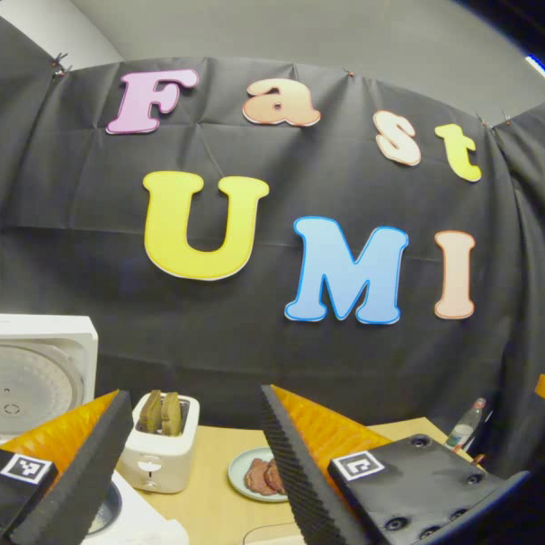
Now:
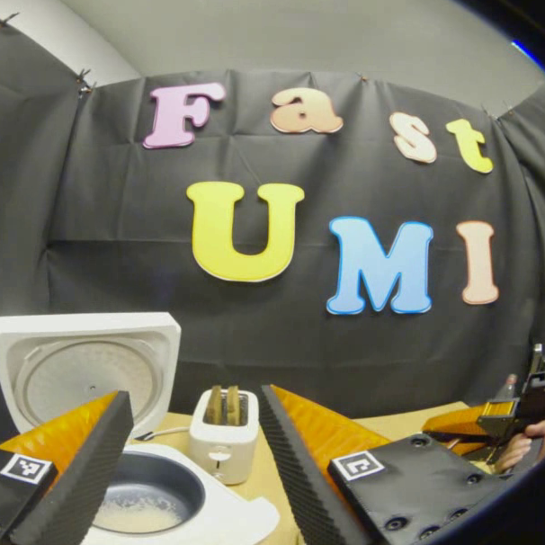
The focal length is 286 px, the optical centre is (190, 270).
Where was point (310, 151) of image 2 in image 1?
[281, 144]
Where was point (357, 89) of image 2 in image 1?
[342, 84]
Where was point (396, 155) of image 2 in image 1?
[376, 154]
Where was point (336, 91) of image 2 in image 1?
[318, 84]
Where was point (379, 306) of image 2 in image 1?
[342, 314]
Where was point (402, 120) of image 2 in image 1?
[387, 120]
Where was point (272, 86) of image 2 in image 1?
[249, 76]
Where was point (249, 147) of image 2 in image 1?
[216, 137]
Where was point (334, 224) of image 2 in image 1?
[299, 223]
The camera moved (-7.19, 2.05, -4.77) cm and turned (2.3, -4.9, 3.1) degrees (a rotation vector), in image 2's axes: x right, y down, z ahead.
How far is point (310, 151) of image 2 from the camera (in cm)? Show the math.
Match in image 1: (281, 144)
Lens distortion: too large to triangulate
Depth: about 79.1 cm
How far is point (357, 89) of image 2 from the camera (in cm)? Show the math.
Match in image 1: (342, 84)
Lens distortion: too large to triangulate
Depth: about 73.3 cm
